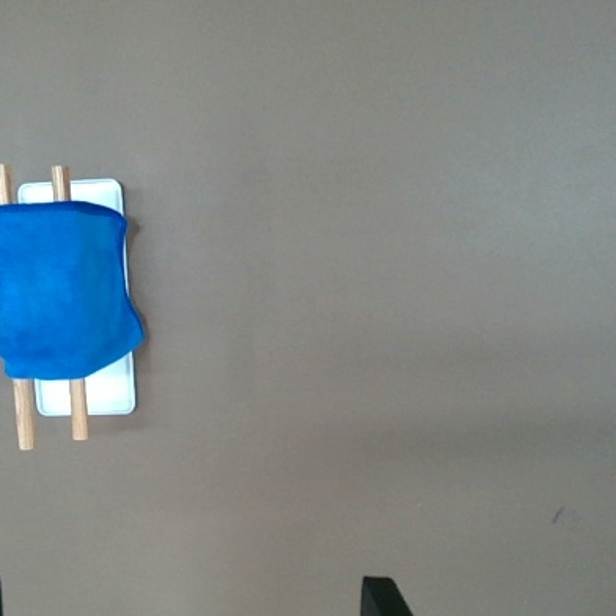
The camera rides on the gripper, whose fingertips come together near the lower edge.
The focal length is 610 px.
Aligning the TCP with the cloth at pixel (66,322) requires a shift to the left.
The approach-axis offset between the TCP and the cloth is 36.7 cm.
